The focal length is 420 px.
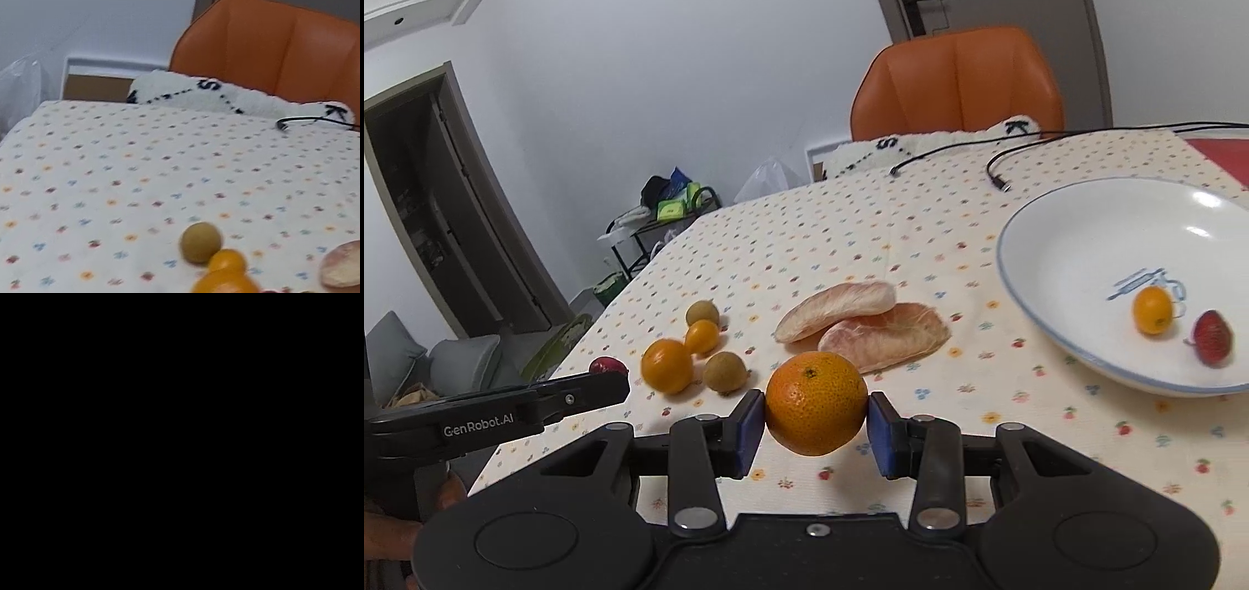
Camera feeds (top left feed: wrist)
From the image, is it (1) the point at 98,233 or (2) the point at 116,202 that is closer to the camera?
(1) the point at 98,233

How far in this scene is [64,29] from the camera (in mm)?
1669

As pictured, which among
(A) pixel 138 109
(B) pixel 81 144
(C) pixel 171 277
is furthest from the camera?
(A) pixel 138 109

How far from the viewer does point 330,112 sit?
842mm

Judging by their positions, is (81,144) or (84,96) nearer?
(81,144)

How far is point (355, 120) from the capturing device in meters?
0.841

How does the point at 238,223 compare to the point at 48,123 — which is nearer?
the point at 238,223

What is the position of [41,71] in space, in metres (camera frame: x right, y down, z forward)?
(-0.541, -0.299, 1.541)

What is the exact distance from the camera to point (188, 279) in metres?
0.250

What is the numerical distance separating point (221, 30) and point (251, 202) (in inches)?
26.36

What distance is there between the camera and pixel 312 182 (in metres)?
0.406

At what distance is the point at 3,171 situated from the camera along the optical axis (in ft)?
1.139

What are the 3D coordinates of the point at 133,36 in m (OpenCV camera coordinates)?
(-0.208, -0.459, 1.712)

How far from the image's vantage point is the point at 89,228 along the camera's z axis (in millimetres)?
288

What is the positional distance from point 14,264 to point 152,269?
0.090 metres

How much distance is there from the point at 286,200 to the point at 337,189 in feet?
0.241

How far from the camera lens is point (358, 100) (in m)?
0.849

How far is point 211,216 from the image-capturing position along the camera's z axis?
32.2cm

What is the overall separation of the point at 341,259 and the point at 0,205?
25.4cm

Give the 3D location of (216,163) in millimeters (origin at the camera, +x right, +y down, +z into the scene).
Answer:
(37, 17, 416)

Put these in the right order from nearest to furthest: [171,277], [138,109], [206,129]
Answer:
[171,277] → [206,129] → [138,109]

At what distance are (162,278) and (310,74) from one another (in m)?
0.789

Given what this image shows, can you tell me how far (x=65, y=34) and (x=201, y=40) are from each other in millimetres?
951
